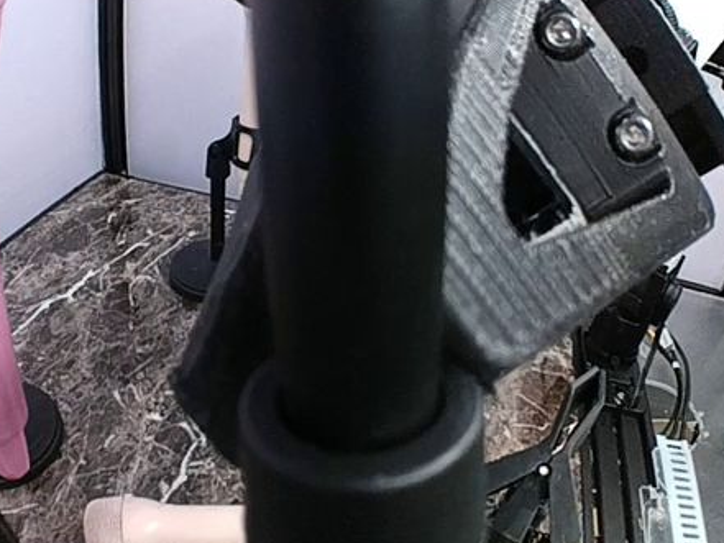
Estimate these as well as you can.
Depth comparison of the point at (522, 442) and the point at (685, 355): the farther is the point at (685, 355).
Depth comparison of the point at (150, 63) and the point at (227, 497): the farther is the point at (150, 63).
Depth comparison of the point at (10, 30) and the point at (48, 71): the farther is the point at (48, 71).
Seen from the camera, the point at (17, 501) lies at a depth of 0.359m.
